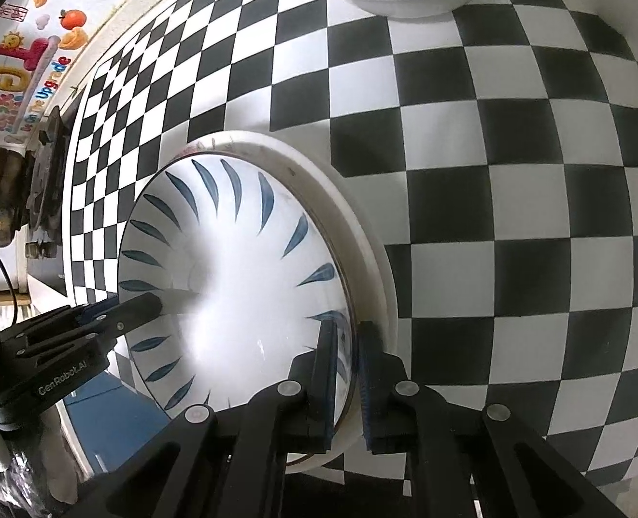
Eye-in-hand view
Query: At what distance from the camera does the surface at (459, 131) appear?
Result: 14.1 cm
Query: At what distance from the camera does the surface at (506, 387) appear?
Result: 13.5 cm
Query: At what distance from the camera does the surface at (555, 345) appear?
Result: 12.2 cm
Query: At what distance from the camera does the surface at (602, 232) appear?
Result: 10.7 cm
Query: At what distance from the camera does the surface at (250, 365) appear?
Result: 18.1 cm
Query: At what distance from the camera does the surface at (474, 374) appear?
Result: 14.3 cm
